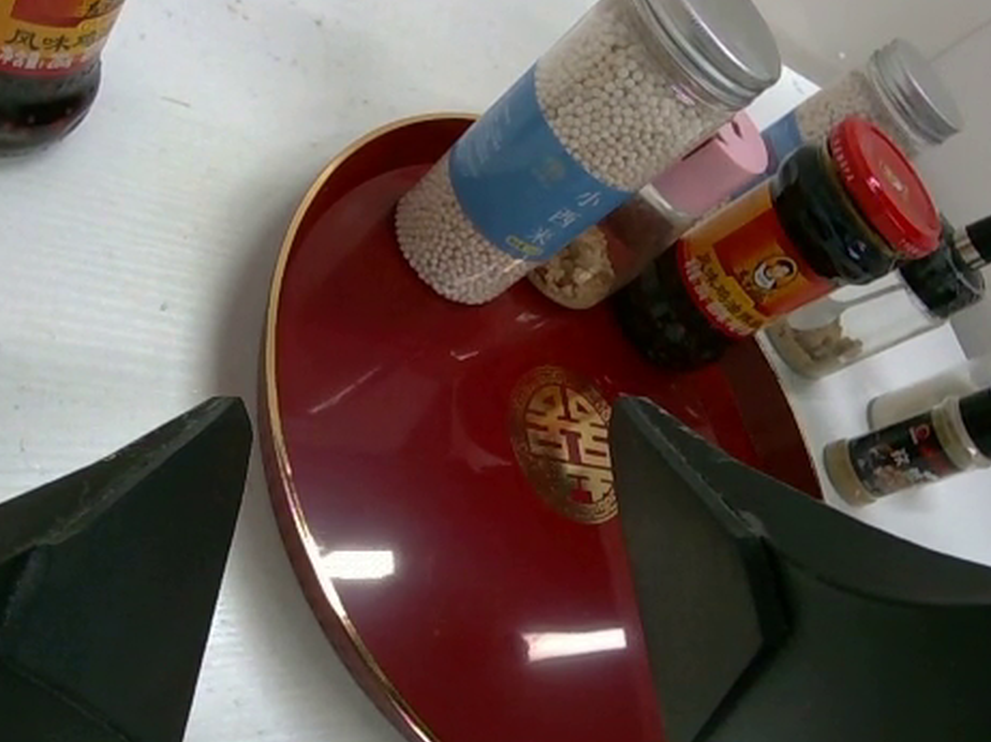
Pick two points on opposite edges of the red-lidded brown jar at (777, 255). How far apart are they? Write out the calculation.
True span ≈ 14.2 cm
Endpoints: (637, 345), (913, 169)
Apparent span = sqrt((913 - 637)^2 + (345 - 169)^2) = 327 px
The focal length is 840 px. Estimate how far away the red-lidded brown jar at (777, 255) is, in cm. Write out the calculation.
Depth = focal length * true span / apparent span = 840 * 14.2 / 327 = 36.5 cm
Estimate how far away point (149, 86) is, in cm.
30.6
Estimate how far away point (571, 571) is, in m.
0.323
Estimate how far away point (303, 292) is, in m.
0.303
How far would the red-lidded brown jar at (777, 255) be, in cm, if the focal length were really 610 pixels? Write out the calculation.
Depth = focal length * true span / apparent span = 610 * 14.2 / 327 = 26.5 cm
